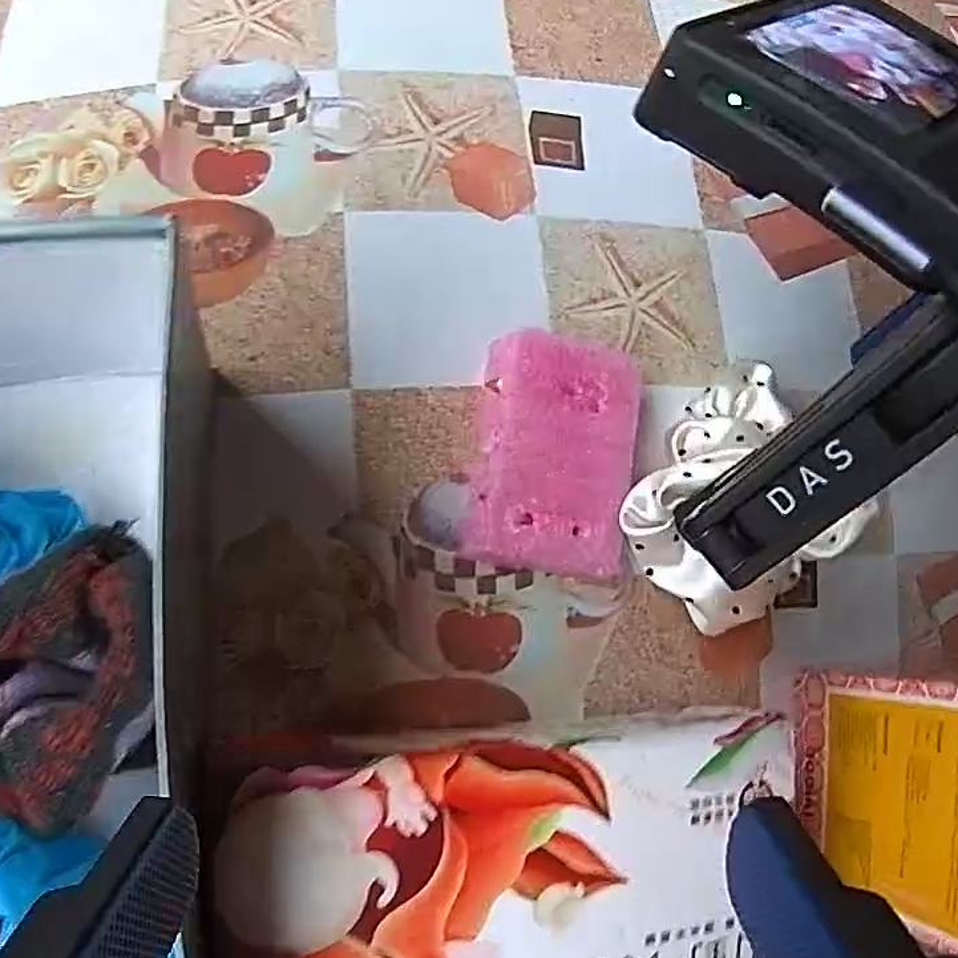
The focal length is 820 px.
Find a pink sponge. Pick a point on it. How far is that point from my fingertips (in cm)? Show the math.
Where the fingertips would meet: pixel (459, 808), depth ≈ 13.1 cm
Pink sponge: pixel (558, 405), depth ≈ 23.6 cm
Ahead = object depth - fingertip depth = 23.6 - 13.1 = 10.5 cm
Right of the fingertips ≈ 2.9 cm
Down from the fingertips ≈ -9.1 cm
Total distance = √(ahead² + right² + down²) = √(10.5² + 2.9² + (-9.1)²) = 14.2 cm
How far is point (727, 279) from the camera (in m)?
0.27
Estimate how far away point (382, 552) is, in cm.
24.5
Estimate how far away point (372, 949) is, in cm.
17.4
